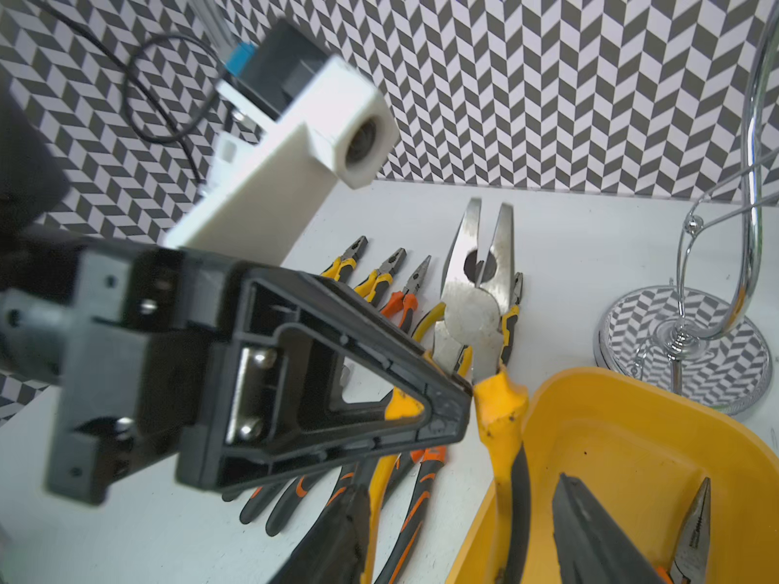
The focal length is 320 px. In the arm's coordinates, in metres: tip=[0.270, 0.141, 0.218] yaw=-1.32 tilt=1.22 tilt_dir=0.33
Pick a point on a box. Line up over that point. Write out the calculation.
Box: at (658, 444)
Spot straight below the gripper: (494, 574)
Gap right in the picture ≈ 0.139 m
Gap up in the picture ≈ 0.075 m
Picture right, in the arm's axes = (cos(yaw), sin(yaw)) = (cos(-1.32), sin(-1.32)) = (0.248, -0.969)
Picture up, in the arm's axes = (-sin(yaw), cos(yaw)) = (0.969, 0.248)
Move = gap right × picture right + gap up × picture up = 0.139 × (0.248, -0.969) + 0.075 × (0.969, 0.248) = (0.107, -0.116) m
Target = tip + move = (0.270, 0.141) + (0.107, -0.116) = (0.377, 0.025) m
Length of the move = √(0.107² + (-0.116)²) = 0.158 m
Lined up to begin with (within 0.02 m)? 0.158 ≥ 0.02, so no
